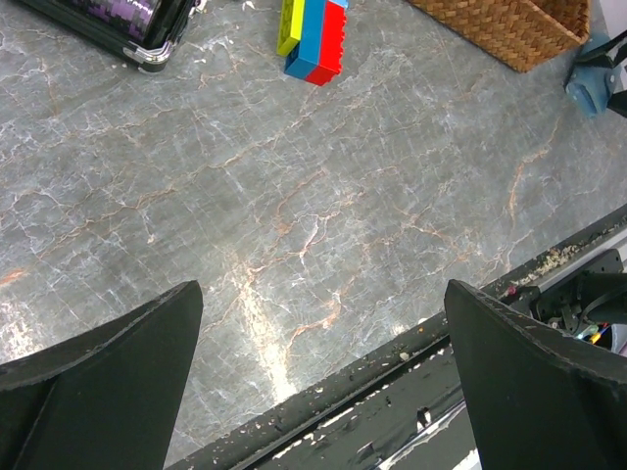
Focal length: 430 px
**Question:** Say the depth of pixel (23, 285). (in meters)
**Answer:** roughly 0.280 meters

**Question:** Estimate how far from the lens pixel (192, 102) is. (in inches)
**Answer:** roughly 13.4 inches

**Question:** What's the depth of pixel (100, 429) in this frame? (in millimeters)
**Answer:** roughly 83 millimeters

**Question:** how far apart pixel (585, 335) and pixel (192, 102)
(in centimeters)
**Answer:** roughly 54.3 centimeters

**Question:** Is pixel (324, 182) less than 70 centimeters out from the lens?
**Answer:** yes

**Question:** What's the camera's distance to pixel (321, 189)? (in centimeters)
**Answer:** roughly 38.5 centimeters

